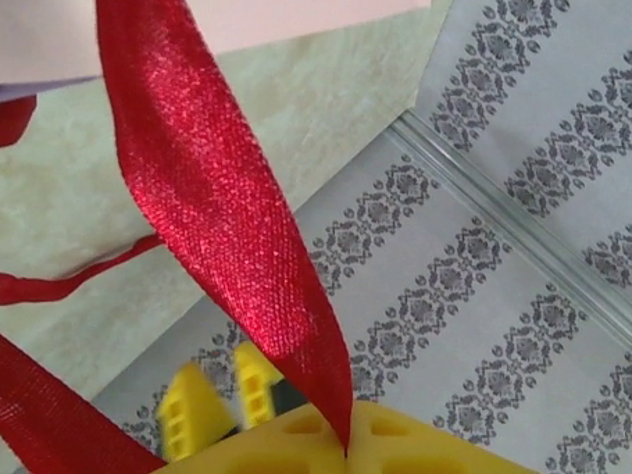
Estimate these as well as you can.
Q1. Range to the point at [627, 241]? Use m. Roughly is fine.
A1. 0.62 m from the camera.

Q2. How far does the point at [613, 464] lie from the point of view of this shot? Use m. Roughly is fine.
A2. Maybe 0.67 m.

Q3. what depth is the point at [468, 327] at
Use m. Roughly is fine.
A3. I'd say 0.71 m.

Q4. With the point at [272, 432] as zero, what's the depth of the point at [421, 257]? Use m. Roughly is fine.
A4. Around 0.66 m, I think.

